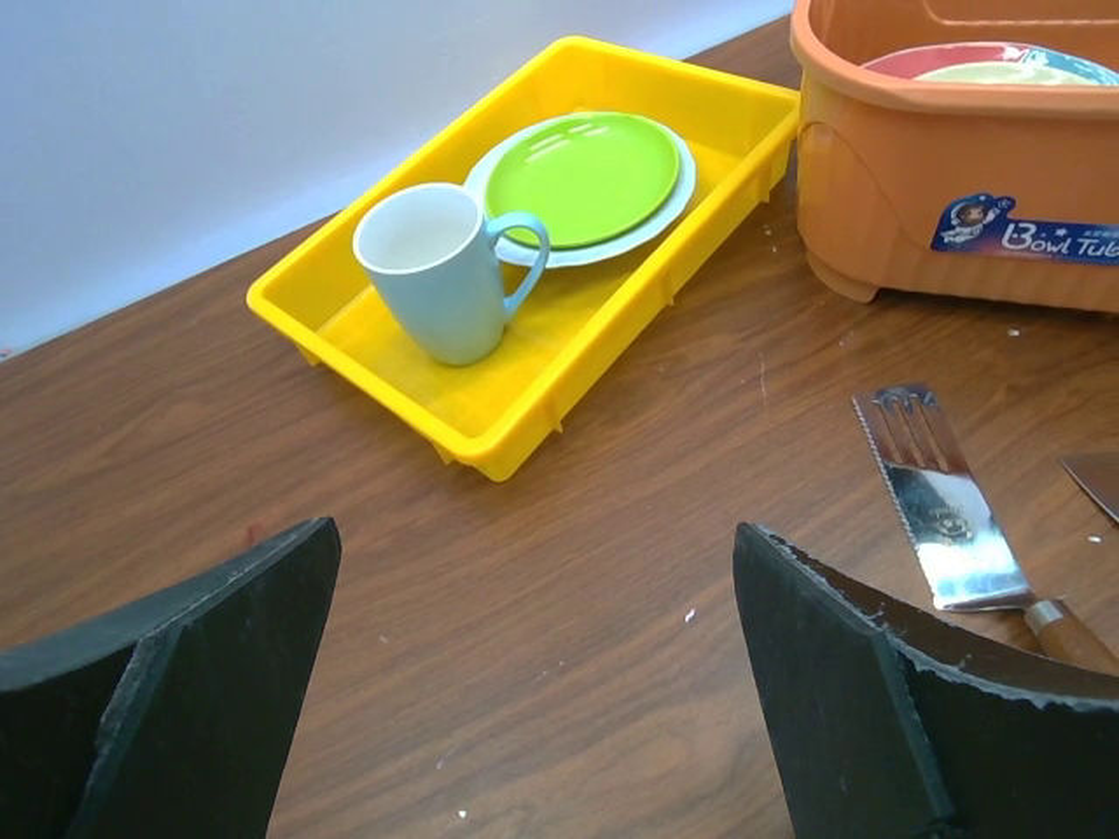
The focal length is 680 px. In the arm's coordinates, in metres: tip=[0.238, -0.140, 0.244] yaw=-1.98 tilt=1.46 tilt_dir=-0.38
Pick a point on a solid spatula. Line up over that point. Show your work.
Solid spatula: at (966, 558)
Spot straight below the gripper: (640, 739)
Gap right in the image ≈ 0.176 m
Gap up in the image ≈ 0.081 m
Image right, in the arm's axes = (cos(yaw), sin(yaw)) = (cos(-1.98), sin(-1.98)) = (-0.398, -0.917)
Image up, in the arm's axes = (-sin(yaw), cos(yaw)) = (0.917, -0.398)
Move = gap right × image right + gap up × image up = 0.176 × (-0.398, -0.917) + 0.081 × (0.917, -0.398) = (0.004, -0.194) m
New position = tip + move = (0.238, -0.140) + (0.004, -0.194) = (0.242, -0.334) m
Distance to move = √(0.004² + (-0.194)²) = 0.194 m
Lined up to begin with (within 0.02 m)? 0.194 ≥ 0.02, so no
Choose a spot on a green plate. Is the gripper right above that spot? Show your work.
Green plate: at (591, 173)
Spot straight below the gripper: (640, 739)
Gap right in the image ≈ -0.009 m
Gap up in the image ≈ 0.392 m
Image right, in the arm's axes = (cos(yaw), sin(yaw)) = (cos(-1.98), sin(-1.98)) = (-0.398, -0.917)
Image up, in the arm's axes = (-sin(yaw), cos(yaw)) = (0.917, -0.398)
Move = gap right × image right + gap up × image up = -0.009 × (-0.398, -0.917) + 0.392 × (0.917, -0.398) = (0.363, -0.148) m
New position = tip + move = (0.238, -0.140) + (0.363, -0.148) = (0.601, -0.288) m
Distance to move = √(0.363² + (-0.148)²) = 0.392 m
Lined up (within 0.02 m)? 0.392 ≥ 0.02, so no
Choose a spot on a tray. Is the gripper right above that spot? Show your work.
Tray: at (308, 306)
Spot straight below the gripper: (640, 739)
Gap right in the image ≈ -0.228 m
Gap up in the image ≈ 0.303 m
Image right, in the arm's axes = (cos(yaw), sin(yaw)) = (cos(-1.98), sin(-1.98)) = (-0.398, -0.917)
Image up, in the arm's axes = (-sin(yaw), cos(yaw)) = (0.917, -0.398)
Move = gap right × image right + gap up × image up = -0.228 × (-0.398, -0.917) + 0.303 × (0.917, -0.398) = (0.369, 0.088) m
New position = tip + move = (0.238, -0.140) + (0.369, 0.088) = (0.607, -0.052) m
Distance to move = √(0.369² + 0.088²) = 0.379 m
Lined up (within 0.02 m)? 0.379 ≥ 0.02, so no
